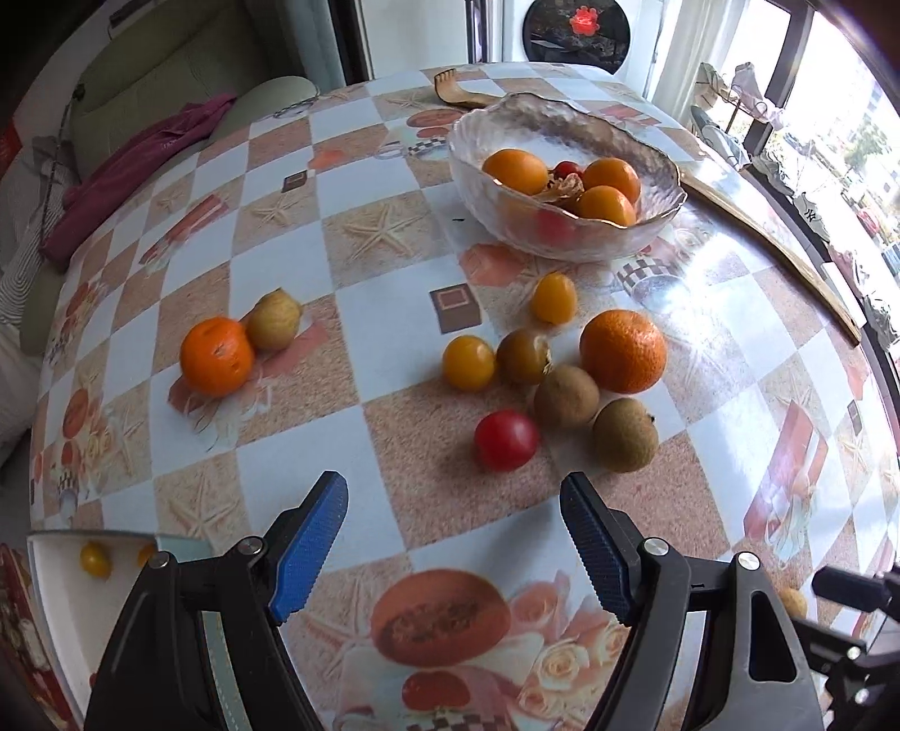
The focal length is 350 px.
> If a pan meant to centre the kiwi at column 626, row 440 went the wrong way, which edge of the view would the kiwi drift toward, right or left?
right
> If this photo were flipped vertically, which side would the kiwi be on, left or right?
right
